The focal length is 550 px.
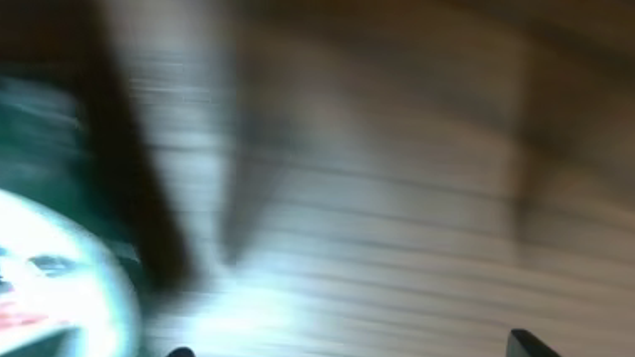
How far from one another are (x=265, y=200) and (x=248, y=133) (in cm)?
1.4

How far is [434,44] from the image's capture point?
90 millimetres

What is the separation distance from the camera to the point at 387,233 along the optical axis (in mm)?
108

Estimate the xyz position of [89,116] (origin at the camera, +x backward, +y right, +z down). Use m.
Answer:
(-0.098, -0.040, -0.011)

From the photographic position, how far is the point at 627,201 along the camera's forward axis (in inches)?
4.05

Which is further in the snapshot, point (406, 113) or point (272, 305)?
point (272, 305)

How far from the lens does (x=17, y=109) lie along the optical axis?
0.301 ft

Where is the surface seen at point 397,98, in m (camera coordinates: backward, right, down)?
(-0.095, 0.014, -0.014)

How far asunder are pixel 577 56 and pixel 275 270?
70 millimetres

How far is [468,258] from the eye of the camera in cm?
11.0

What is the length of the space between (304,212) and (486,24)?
0.047m

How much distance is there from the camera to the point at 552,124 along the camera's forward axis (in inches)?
3.78

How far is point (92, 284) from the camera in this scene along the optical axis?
0.087 meters

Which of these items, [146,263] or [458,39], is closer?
[458,39]

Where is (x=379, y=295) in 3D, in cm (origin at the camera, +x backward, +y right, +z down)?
(-11.5, 1.3, 2.5)

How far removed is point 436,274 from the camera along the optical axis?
0.112 metres

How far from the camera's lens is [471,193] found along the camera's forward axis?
4.05 inches

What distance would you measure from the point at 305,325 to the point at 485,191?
4.9 centimetres

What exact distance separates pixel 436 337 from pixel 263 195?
51mm
